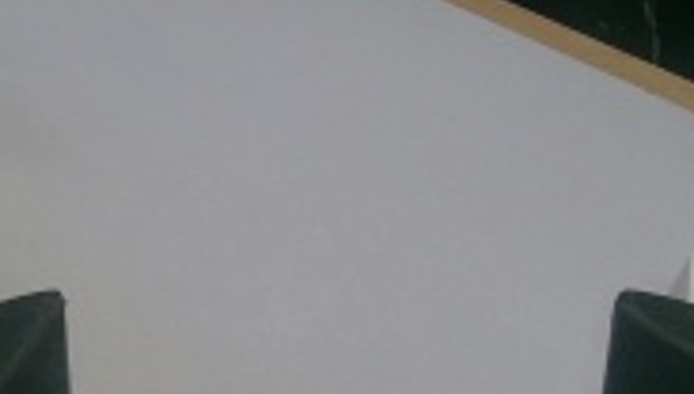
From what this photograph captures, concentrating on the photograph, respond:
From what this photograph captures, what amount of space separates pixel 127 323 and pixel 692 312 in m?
0.200

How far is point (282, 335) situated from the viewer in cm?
27.1

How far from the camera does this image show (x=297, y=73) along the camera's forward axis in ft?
1.473

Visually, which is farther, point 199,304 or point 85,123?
point 85,123

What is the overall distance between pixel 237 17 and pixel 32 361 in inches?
17.48

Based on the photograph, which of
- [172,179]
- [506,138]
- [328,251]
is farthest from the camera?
[506,138]

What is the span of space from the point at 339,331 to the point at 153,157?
12.6cm

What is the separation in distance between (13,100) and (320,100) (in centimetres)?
15.0

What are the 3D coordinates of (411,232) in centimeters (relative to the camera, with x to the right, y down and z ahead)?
(2.5, 1.5, 33.8)

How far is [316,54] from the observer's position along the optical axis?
0.473m

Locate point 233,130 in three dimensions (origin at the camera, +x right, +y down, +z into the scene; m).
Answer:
(-0.053, -0.030, 0.383)

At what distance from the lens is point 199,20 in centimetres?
48.7

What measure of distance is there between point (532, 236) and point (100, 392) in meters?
0.193

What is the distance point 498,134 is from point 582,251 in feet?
0.322

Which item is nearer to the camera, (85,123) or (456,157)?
(85,123)

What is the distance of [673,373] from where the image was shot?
88 millimetres

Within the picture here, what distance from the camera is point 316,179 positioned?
0.359 m

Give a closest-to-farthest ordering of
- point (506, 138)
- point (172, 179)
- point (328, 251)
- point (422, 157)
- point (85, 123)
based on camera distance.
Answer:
point (328, 251), point (172, 179), point (85, 123), point (422, 157), point (506, 138)

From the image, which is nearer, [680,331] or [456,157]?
[680,331]

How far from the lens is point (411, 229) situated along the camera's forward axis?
340mm

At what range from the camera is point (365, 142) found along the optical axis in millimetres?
396

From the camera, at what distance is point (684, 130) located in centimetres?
46.9

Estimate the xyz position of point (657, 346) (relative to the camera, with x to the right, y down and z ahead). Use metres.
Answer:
(0.033, 0.016, 0.090)
